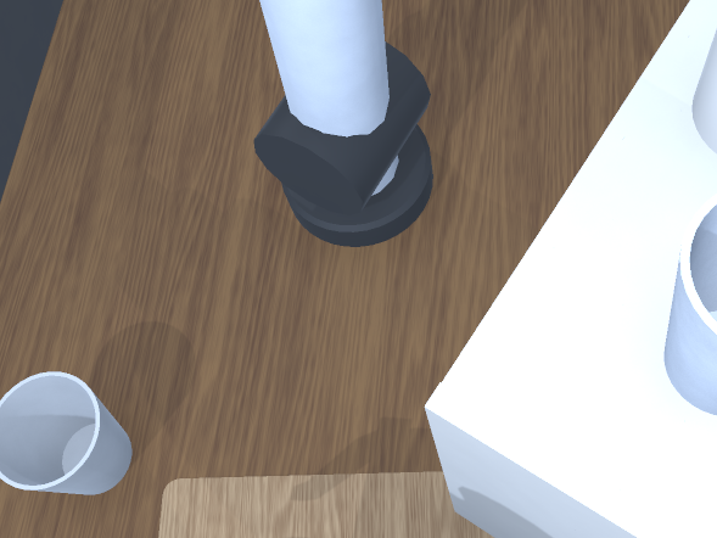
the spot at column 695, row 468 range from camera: 13.6 inches
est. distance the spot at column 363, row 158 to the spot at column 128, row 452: 11.2 inches
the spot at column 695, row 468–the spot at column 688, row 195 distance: 4.8 inches
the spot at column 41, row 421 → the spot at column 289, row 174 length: 10.3 inches
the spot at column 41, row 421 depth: 25.5 inches
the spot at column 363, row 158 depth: 24.4 inches
